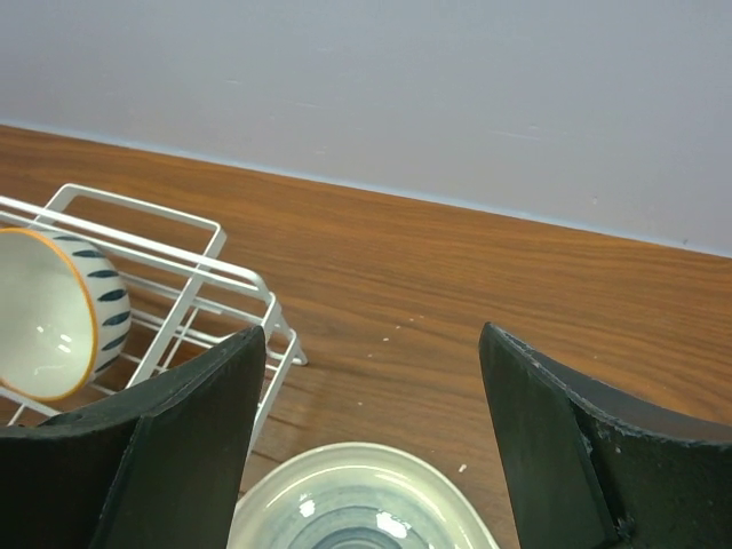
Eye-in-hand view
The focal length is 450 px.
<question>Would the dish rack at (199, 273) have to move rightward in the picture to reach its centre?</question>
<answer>Yes.</answer>
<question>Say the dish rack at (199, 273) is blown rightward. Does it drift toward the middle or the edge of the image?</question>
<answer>The middle.</answer>
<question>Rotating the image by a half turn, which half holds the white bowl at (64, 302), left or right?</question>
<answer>Right.</answer>
